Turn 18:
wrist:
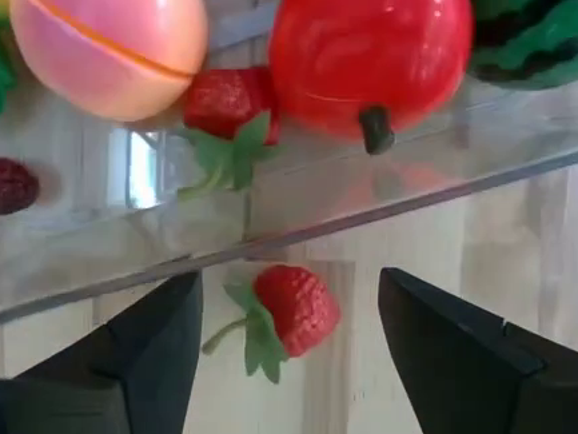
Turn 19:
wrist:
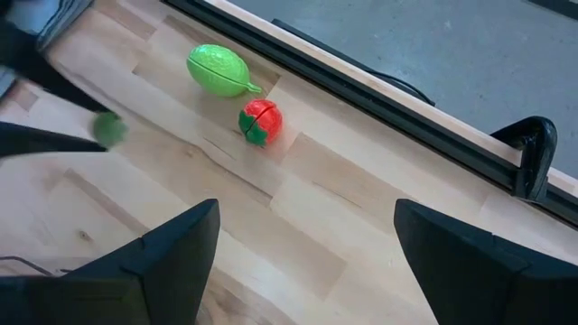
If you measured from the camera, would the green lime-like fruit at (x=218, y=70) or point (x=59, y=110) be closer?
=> the green lime-like fruit at (x=218, y=70)
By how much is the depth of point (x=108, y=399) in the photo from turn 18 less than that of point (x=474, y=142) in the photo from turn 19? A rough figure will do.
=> 9 inches
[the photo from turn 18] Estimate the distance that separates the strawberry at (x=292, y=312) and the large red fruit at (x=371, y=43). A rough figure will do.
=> 3 inches
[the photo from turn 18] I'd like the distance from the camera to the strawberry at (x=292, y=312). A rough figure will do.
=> 6 inches
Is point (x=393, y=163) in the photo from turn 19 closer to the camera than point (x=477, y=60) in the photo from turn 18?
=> no
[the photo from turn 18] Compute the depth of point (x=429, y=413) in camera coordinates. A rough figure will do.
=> 3 inches
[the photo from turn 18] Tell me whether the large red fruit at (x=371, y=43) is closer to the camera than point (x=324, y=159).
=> yes
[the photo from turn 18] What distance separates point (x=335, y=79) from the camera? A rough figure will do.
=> 5 inches
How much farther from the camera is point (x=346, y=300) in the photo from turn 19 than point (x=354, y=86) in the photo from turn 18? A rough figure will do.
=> 6 inches
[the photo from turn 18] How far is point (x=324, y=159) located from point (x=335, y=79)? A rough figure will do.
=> 2 inches
